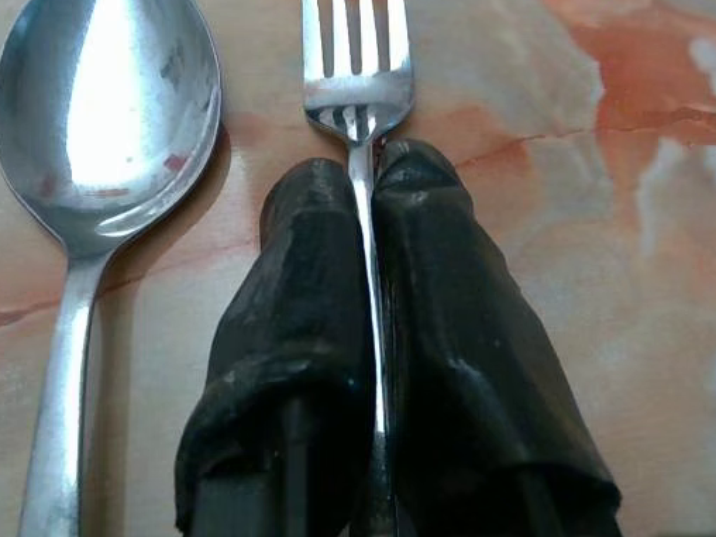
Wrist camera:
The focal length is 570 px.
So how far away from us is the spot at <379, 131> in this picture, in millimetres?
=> Roughly 123 mm from the viewpoint.
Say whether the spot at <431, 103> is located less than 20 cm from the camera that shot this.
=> yes
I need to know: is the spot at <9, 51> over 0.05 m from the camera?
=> yes
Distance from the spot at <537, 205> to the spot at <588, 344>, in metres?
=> 0.031 m
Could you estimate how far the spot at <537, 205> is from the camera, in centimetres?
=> Maybe 11.5 cm.
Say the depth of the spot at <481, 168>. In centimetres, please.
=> Maybe 11.8 cm.
